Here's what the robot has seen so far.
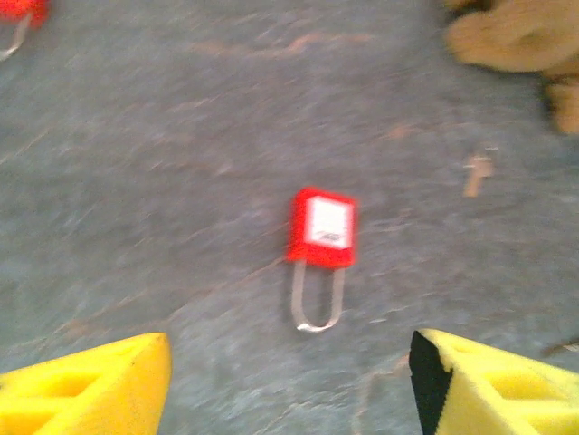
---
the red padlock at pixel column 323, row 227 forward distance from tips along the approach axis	12.8 cm.
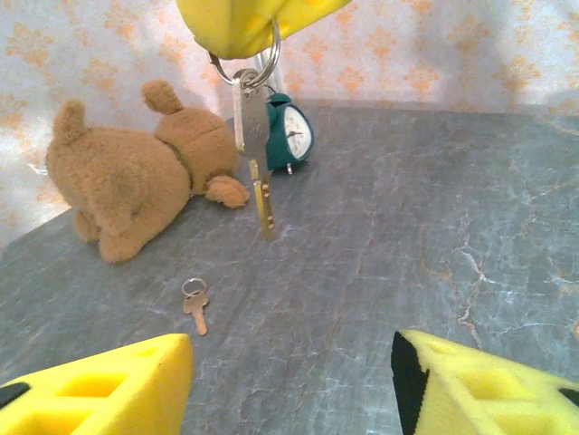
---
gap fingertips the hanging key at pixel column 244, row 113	6.6 cm.
